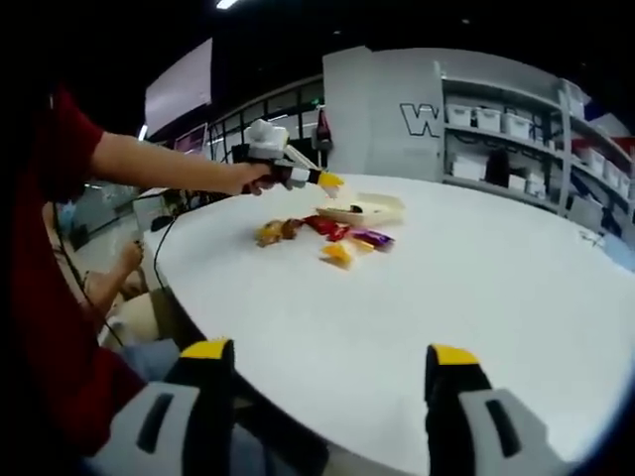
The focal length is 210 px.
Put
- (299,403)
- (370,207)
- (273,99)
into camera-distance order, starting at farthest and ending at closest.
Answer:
(273,99), (370,207), (299,403)

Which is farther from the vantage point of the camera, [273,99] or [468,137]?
[273,99]

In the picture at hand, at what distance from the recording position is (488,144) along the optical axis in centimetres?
165.5

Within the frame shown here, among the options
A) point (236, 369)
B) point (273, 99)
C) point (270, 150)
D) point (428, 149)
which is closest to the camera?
point (236, 369)

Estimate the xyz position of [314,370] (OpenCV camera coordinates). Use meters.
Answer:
(-0.010, 0.097, 0.144)

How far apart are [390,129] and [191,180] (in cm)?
263.0

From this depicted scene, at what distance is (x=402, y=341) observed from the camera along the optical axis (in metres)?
0.163

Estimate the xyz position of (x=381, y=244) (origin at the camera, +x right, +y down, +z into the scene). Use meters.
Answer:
(0.086, -0.006, 0.319)

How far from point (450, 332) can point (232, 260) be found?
31.8 centimetres

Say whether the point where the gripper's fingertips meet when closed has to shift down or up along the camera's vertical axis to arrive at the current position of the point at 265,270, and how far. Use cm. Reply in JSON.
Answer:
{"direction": "up", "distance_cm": 2.4}

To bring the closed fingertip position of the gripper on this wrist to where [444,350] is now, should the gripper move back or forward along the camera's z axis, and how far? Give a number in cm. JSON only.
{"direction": "back", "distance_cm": 4.1}

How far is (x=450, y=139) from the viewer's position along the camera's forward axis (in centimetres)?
190.4

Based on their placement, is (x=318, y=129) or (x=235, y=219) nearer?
(x=235, y=219)

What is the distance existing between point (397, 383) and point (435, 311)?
95 millimetres

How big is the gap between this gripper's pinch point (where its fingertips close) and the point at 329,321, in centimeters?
6.8

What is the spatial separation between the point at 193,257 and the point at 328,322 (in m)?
0.290

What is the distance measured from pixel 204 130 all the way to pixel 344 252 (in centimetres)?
87.1

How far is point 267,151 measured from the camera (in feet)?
1.065

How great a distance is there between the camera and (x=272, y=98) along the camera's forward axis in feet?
10.740

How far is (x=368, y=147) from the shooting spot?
243.9cm

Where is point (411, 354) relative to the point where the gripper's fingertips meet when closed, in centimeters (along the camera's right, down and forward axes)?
(6.1, 3.5, 2.2)

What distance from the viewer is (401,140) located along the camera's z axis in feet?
7.409

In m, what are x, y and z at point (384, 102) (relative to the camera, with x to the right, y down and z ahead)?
(0.741, -1.867, 2.104)

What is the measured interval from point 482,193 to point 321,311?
41.07 inches

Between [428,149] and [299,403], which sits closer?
[299,403]

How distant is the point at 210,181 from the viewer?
302mm

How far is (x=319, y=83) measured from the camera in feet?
8.856
